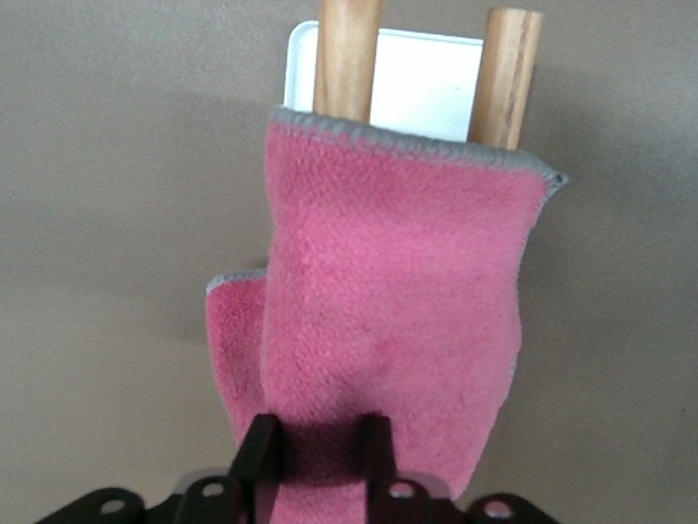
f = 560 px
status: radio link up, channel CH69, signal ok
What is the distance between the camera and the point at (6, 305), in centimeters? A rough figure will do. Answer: From the lens, the point at (6, 305) is about 30 centimeters away.
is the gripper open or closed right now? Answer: it looks partly open
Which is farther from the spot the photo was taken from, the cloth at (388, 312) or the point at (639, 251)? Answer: Of the cloth at (388, 312) and the point at (639, 251), the camera is farther from the point at (639, 251).
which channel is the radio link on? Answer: it's on CH69
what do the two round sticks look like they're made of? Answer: they look like they're made of wood.
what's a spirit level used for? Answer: it's used to check whether a surface is perfectly horizontal or vertical.
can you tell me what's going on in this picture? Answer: a folded pink cloth with grey edging sits between the black gripper fingers, partly covering a flat white object and two wooden sticks on a plain greyish-brown surface.
